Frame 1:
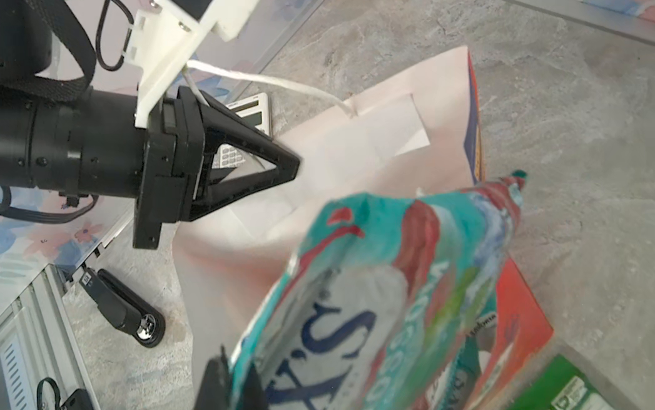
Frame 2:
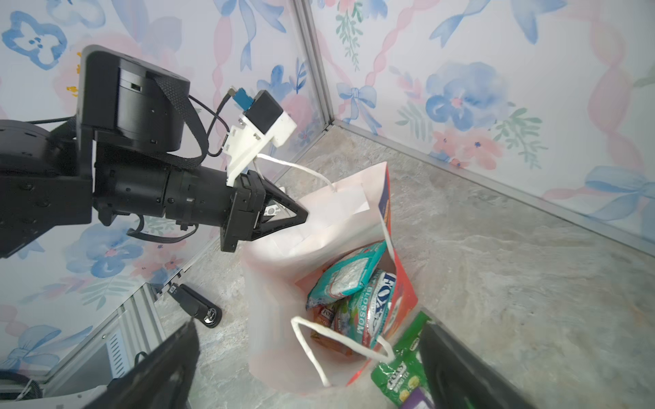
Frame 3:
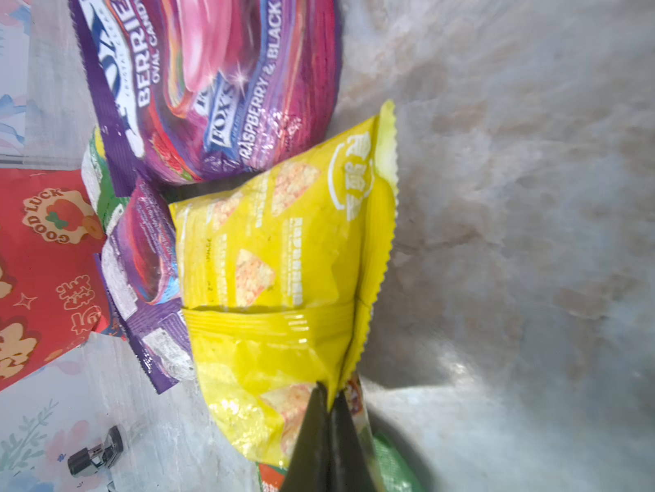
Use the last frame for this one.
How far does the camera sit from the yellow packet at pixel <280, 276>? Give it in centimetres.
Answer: 8.6 centimeters
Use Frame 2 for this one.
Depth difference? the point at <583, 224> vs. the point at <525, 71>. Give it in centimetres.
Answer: 5.6 centimeters
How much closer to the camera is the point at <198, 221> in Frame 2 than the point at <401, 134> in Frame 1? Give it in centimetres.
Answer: 3.7 centimeters
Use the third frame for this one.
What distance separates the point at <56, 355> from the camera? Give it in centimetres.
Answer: 29.1 centimeters
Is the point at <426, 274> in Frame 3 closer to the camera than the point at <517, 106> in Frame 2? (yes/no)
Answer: yes
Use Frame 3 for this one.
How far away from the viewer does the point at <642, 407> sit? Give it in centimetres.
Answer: 7.6 centimeters
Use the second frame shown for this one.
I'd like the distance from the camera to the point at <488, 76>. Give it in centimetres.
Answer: 40.2 centimeters
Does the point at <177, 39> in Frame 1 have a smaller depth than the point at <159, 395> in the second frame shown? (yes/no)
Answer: no
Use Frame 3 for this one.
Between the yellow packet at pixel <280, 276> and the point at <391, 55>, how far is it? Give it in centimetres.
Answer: 8.6 centimeters
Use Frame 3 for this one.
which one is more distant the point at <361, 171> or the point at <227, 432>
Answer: the point at <227, 432>
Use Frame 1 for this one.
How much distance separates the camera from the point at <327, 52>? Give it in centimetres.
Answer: 61.9 centimeters
